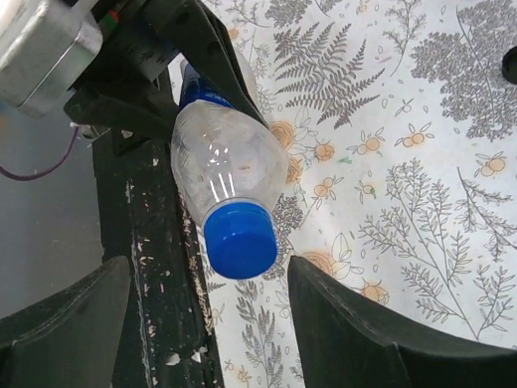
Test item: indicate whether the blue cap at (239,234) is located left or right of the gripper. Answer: right
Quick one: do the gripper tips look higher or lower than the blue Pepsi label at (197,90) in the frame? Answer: lower
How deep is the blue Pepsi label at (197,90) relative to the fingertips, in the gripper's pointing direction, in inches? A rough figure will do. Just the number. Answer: 5
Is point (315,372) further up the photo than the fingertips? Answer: no
